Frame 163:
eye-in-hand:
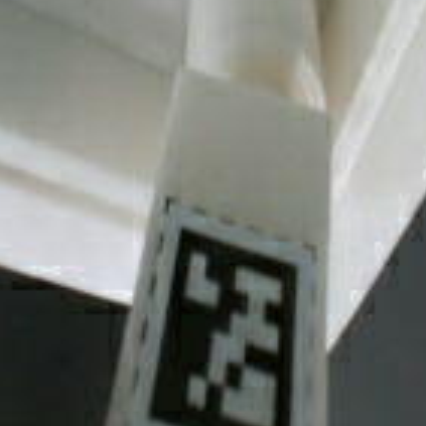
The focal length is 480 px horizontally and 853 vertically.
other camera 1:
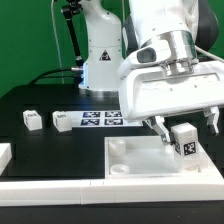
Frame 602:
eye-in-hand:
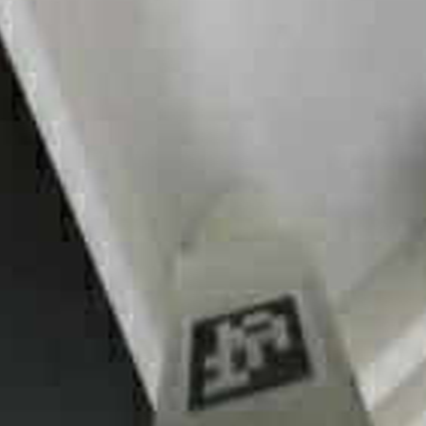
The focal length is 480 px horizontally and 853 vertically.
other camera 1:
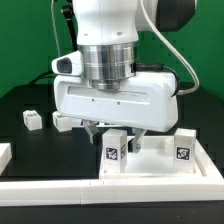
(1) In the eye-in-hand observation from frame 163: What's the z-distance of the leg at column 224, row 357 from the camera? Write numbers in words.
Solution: Three inches
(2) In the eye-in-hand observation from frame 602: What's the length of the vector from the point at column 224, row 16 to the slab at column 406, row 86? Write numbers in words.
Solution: Two inches
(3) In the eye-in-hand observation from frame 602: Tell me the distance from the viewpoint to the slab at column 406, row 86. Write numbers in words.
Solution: Five inches
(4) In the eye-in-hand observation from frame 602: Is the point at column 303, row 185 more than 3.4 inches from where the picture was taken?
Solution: Yes
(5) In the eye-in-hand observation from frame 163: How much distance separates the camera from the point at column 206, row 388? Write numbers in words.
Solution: Three inches
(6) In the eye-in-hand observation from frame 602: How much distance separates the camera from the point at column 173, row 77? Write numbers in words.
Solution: Five inches
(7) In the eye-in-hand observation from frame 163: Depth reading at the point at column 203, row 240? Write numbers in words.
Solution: Three inches
